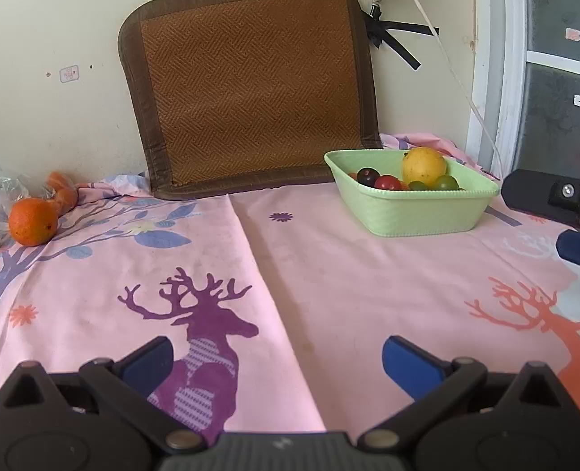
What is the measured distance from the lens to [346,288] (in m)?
0.257

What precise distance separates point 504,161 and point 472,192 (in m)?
0.383

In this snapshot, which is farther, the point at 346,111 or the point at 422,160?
the point at 346,111

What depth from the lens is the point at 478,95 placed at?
0.581m

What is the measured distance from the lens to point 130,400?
67 millimetres

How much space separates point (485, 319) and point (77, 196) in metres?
0.574

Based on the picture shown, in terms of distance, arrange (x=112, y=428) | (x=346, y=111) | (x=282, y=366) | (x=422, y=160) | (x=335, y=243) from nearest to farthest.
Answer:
(x=112, y=428), (x=282, y=366), (x=335, y=243), (x=422, y=160), (x=346, y=111)

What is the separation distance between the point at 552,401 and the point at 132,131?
572 mm

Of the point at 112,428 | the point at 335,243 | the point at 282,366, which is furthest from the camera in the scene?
the point at 335,243

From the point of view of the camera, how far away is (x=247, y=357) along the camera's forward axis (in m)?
0.197

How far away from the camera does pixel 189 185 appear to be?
0.470m

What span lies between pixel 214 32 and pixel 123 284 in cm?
38.6

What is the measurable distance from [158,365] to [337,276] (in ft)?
0.595

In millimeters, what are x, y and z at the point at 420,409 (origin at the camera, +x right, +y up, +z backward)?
(31, -40, -66)

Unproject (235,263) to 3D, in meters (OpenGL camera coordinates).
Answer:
(-0.047, -0.024, -0.289)

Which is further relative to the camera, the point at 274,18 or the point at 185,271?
the point at 274,18

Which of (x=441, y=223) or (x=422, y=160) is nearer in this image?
(x=441, y=223)

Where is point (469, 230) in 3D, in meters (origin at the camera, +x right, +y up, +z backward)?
(0.200, 0.009, -0.336)

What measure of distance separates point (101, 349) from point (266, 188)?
0.328 meters

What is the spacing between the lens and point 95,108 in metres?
0.442

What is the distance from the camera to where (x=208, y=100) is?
47.8cm

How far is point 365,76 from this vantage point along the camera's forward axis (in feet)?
1.687

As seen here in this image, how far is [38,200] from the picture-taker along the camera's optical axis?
334 mm
